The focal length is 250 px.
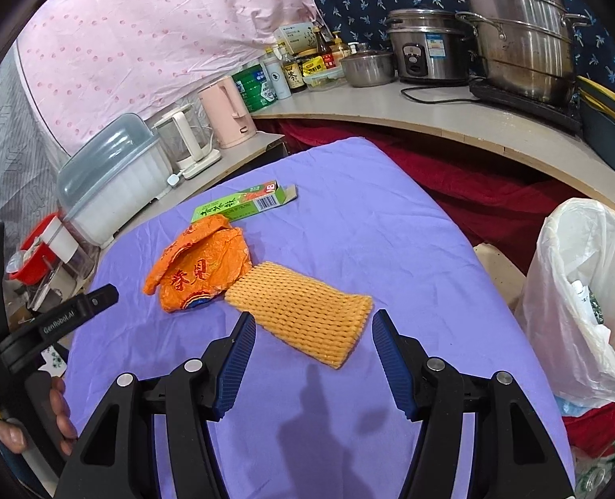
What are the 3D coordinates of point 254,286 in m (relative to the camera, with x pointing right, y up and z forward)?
(-0.052, -0.037, 0.240)

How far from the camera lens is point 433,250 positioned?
0.764 ft

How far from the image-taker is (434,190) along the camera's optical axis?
48.8cm

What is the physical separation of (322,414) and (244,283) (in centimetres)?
14.7

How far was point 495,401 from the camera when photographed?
4.8 centimetres

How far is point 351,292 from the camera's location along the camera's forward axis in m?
0.23

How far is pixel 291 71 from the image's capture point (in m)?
0.83

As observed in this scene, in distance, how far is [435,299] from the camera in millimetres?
197

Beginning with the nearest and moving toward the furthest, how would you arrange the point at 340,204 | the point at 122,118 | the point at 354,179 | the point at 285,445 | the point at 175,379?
the point at 175,379, the point at 285,445, the point at 340,204, the point at 354,179, the point at 122,118

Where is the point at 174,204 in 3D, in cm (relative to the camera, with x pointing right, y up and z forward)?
(-36.2, 12.4, 60.0)

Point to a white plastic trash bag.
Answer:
(580, 306)

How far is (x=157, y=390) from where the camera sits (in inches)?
2.54

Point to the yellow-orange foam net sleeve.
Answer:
(302, 316)

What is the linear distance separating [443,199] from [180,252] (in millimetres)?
534

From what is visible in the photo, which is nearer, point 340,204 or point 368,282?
point 368,282

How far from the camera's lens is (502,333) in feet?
0.50

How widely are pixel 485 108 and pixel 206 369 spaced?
0.63m

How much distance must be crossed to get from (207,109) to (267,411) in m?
0.86
